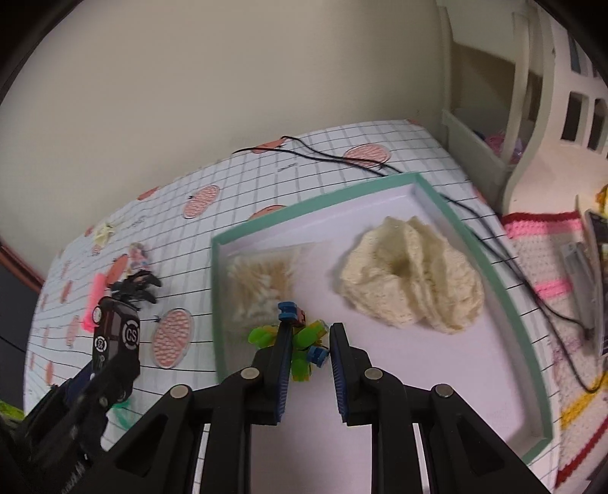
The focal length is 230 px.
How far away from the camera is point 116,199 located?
0.458m

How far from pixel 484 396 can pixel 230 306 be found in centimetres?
22.5

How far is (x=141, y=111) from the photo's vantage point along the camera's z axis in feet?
0.997

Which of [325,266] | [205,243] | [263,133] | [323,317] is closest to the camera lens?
[323,317]

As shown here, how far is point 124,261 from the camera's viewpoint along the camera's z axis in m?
0.312

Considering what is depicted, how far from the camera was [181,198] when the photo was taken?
0.354 metres

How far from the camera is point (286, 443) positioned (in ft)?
0.464

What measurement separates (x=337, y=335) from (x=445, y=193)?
0.228m

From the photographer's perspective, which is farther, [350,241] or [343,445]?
[350,241]

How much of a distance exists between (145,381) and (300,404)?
0.181 metres

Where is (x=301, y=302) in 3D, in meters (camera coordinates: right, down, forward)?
(-0.005, 0.030, 0.201)

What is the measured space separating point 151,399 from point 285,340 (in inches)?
8.10

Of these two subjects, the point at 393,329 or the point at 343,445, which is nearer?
the point at 343,445

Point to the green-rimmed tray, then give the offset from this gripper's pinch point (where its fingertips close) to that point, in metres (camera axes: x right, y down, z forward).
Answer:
[502, 292], offset (0.152, -0.018, 0.008)

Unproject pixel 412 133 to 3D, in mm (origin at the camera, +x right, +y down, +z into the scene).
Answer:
(173, -222, 311)

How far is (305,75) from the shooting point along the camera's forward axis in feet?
1.016

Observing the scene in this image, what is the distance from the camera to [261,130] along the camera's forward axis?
1.301 feet

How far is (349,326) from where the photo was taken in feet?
0.591
